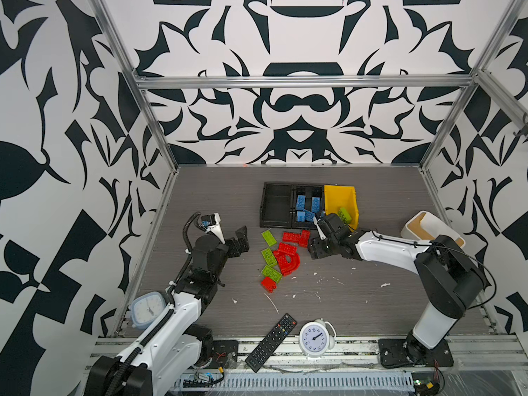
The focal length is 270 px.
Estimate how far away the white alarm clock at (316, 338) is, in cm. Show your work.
Physical span: about 11.2 cm
Endpoints: (298, 339), (335, 336)
Span in the image = sqrt((335 - 298)^2 + (339 - 336)^2) = 37 px
Distance = focal length * physical span / span in the image = 270 * 11.2 / 37 = 81.7 cm
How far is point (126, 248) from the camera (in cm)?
92.5
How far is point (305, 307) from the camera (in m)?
0.846
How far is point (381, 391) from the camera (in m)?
0.707
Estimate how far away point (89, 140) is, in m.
0.758
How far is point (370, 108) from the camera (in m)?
1.069
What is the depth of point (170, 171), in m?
1.272
